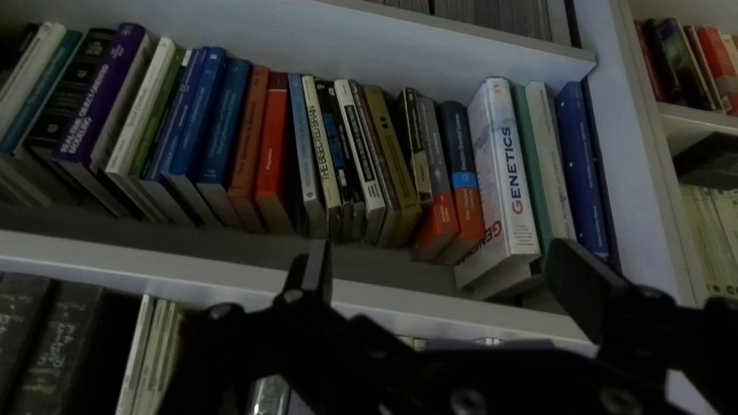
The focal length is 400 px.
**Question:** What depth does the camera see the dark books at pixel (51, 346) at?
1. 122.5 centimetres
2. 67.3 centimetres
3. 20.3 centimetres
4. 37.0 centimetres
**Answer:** 4

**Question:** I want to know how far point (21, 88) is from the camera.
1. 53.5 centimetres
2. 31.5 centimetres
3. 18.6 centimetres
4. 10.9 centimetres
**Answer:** 1

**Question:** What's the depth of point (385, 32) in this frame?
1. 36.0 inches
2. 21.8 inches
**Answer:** 2

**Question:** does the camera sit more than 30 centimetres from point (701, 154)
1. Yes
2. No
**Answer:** 1

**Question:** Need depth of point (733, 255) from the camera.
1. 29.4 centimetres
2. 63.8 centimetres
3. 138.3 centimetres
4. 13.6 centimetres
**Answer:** 2

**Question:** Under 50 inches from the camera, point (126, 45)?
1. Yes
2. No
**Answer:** 1

